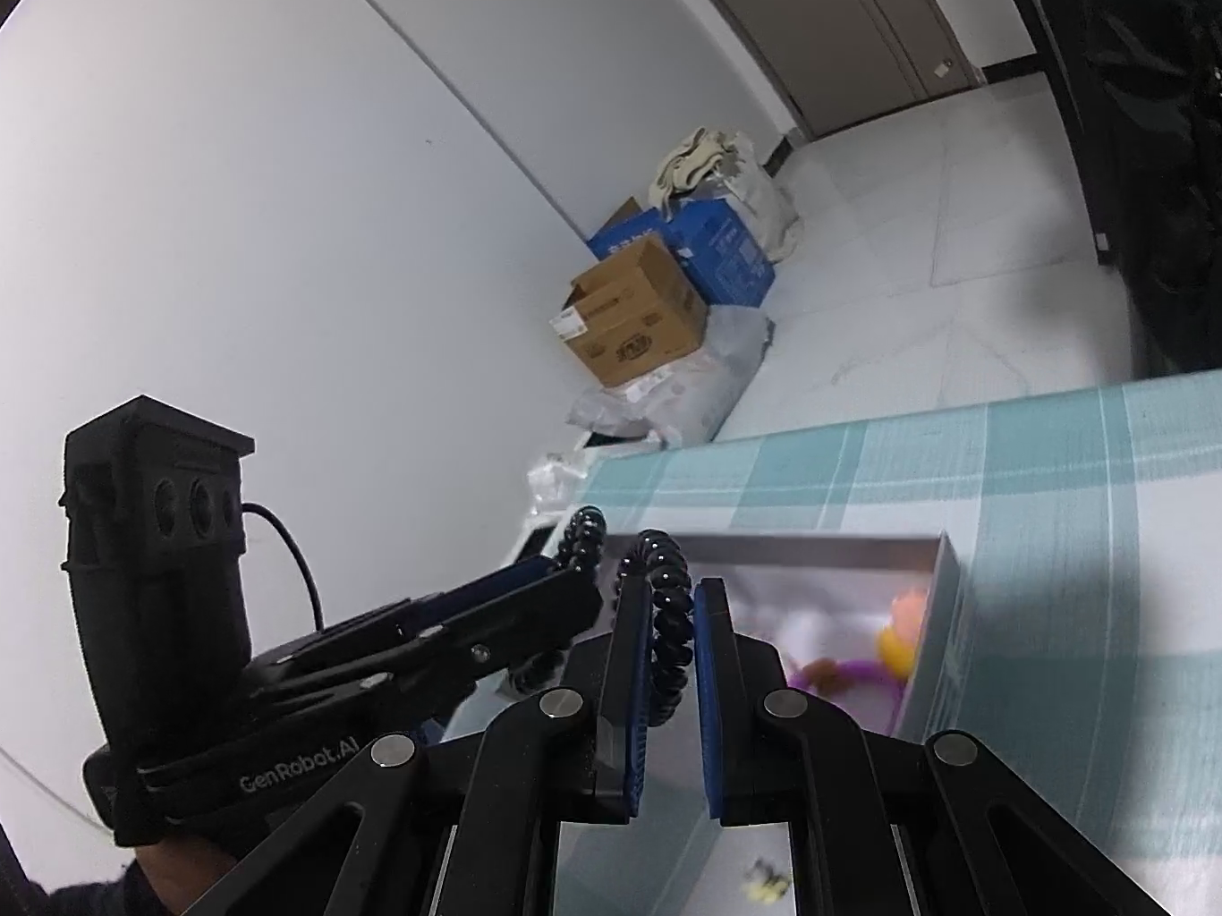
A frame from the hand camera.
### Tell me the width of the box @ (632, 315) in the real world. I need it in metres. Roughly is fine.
about 0.29m

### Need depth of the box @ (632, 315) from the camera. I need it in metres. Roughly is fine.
about 1.11m

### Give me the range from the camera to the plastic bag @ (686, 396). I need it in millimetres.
about 1084mm

